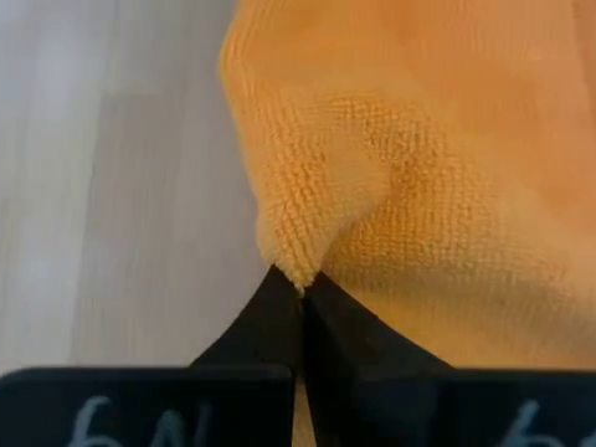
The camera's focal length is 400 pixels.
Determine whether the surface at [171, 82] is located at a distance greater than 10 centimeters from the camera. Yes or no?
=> Yes
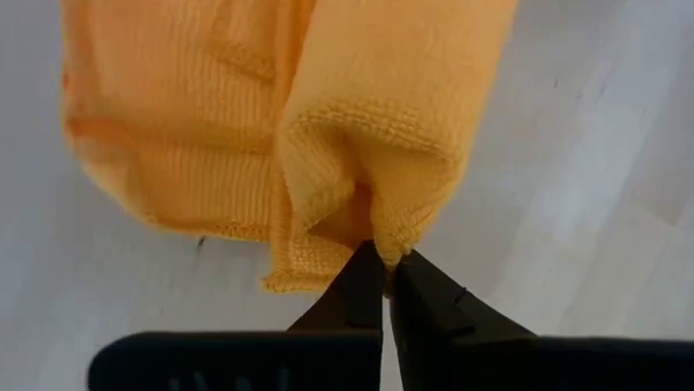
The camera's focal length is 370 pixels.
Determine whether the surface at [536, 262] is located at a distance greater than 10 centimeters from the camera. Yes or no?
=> Yes
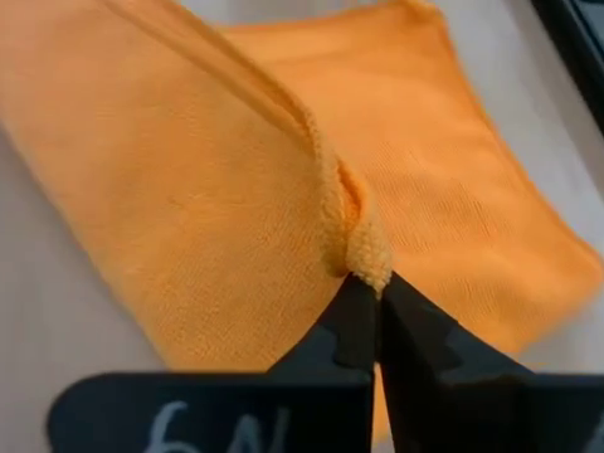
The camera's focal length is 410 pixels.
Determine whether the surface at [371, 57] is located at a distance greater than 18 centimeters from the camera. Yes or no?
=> Yes
